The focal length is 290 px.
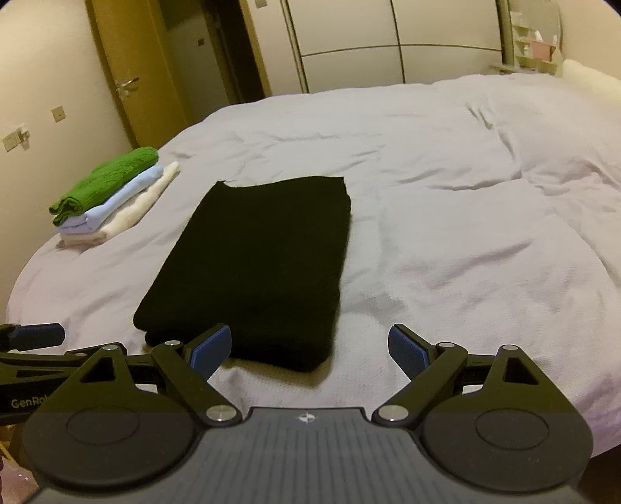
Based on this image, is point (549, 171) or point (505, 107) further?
point (505, 107)

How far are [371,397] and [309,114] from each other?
0.85 m

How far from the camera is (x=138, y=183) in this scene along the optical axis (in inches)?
21.45

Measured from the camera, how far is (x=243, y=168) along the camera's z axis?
24.14 inches

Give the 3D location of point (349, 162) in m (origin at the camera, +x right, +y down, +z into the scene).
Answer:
(0.077, -0.216, 0.569)

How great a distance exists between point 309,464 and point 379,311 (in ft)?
0.83

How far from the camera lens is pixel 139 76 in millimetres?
1280

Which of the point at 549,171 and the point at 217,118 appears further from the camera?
the point at 217,118

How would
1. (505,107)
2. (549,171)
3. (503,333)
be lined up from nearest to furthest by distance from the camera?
1. (503,333)
2. (549,171)
3. (505,107)

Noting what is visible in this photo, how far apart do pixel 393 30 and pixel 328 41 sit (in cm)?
46.0

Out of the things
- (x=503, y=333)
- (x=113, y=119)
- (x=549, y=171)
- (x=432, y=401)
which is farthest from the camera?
(x=113, y=119)

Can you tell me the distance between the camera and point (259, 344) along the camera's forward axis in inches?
9.96

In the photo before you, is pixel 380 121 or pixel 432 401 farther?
pixel 380 121

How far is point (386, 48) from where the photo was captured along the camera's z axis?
149.0cm

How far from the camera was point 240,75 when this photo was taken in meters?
2.00

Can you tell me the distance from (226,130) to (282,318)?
0.72 m

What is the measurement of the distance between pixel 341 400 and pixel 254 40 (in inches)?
80.54

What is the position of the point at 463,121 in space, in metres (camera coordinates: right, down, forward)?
(0.411, -0.393, 0.630)

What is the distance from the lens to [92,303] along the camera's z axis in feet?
1.14

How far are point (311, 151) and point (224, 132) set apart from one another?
0.32m

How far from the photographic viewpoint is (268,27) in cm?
137.4

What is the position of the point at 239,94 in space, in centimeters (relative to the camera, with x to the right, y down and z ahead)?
(-64.5, -148.8, 210.5)

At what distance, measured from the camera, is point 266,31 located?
139.1cm
